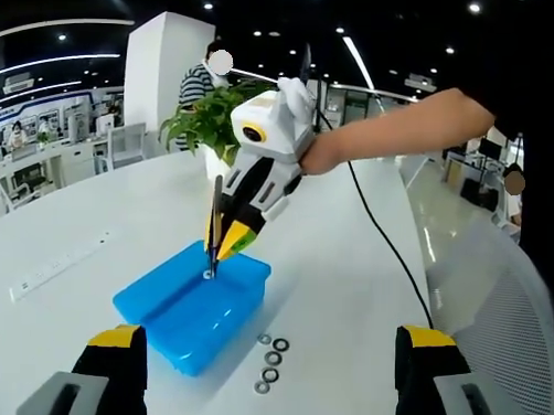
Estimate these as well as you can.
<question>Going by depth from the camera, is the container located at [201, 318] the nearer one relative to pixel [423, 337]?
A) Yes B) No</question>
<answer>B) No</answer>
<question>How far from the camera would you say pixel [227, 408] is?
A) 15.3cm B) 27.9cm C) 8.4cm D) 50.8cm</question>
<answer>A) 15.3cm</answer>
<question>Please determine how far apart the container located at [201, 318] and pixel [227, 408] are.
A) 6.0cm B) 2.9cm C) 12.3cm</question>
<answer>C) 12.3cm</answer>
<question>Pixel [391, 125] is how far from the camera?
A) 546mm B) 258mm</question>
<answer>B) 258mm</answer>
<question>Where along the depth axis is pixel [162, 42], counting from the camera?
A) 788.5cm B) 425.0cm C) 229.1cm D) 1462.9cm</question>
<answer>C) 229.1cm</answer>
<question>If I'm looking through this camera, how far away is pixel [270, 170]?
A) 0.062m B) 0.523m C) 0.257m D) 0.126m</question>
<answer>C) 0.257m</answer>
